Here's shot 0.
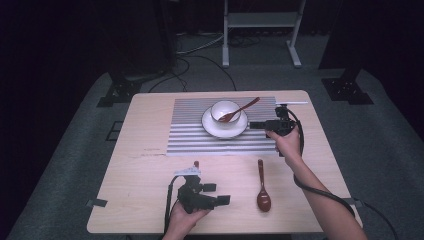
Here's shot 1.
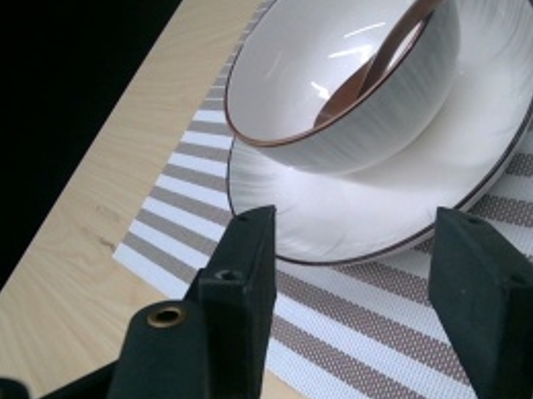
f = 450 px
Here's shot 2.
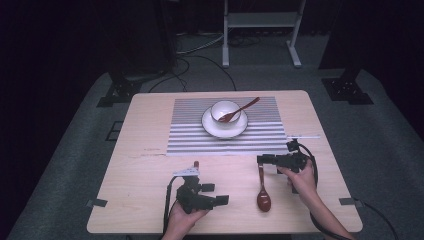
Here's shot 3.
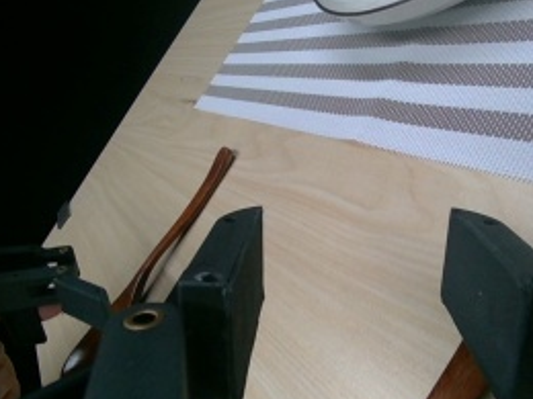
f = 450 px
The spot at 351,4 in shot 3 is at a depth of 255 millimeters.
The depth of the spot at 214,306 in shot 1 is 74 millimeters.
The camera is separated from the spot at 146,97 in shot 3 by 548 millimeters.
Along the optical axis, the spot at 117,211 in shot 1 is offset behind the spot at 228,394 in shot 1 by 348 millimeters.
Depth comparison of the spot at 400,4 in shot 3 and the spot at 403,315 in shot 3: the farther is the spot at 400,4 in shot 3.
